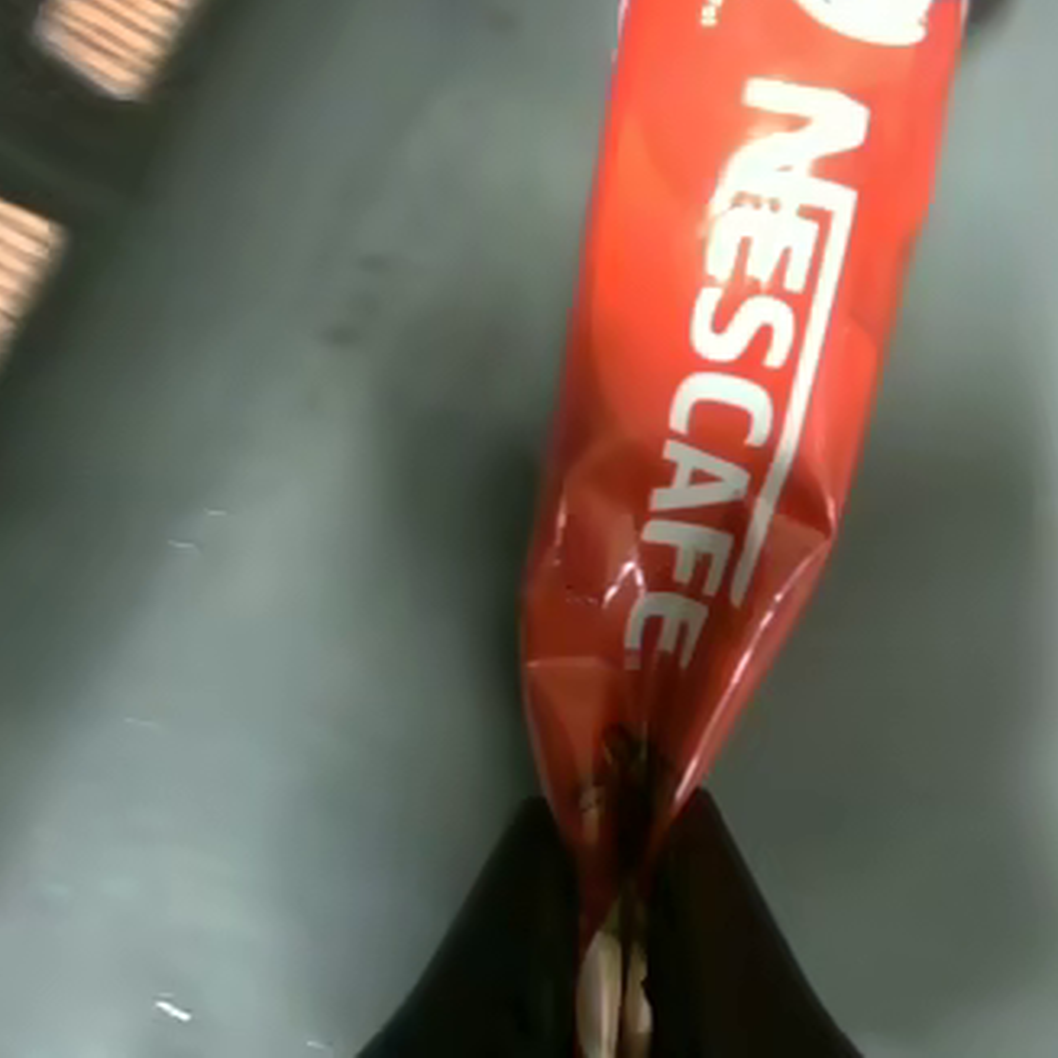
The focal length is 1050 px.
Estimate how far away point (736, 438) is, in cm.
8.4
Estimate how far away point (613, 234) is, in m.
0.085
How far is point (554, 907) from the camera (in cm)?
7.1
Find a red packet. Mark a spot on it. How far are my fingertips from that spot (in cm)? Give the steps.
Where the fingertips would meet: pixel (609, 850), depth ≈ 9.5 cm
Red packet: pixel (794, 11), depth ≈ 8.2 cm
Forward = object depth - fingertip depth = 8.2 - 9.5 = -1.3 cm
Right of the fingertips ≈ 1.5 cm
Down from the fingertips ≈ -7.0 cm
Straight-line distance = √(forward² + right² + down²) = √((-1.3)² + 1.5² + (-7.0)²) = 7.3 cm
